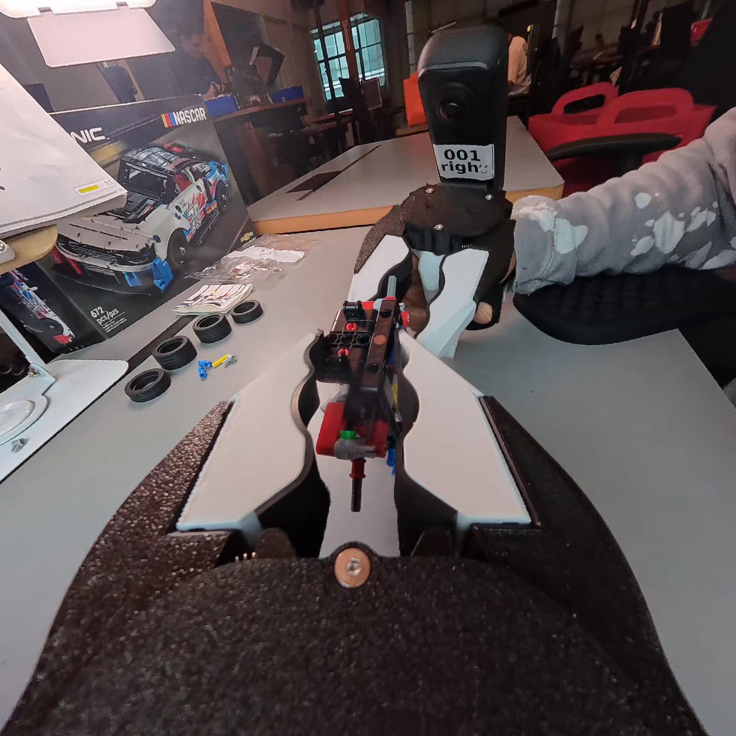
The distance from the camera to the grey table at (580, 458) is 20.9 centimetres.
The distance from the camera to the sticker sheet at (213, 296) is 50.5 centimetres.
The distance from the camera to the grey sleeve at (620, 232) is 28.5 centimetres.
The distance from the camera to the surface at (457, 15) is 461.2 centimetres.
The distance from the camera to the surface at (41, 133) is 34.8 centimetres.
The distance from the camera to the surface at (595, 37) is 389.2 centimetres.
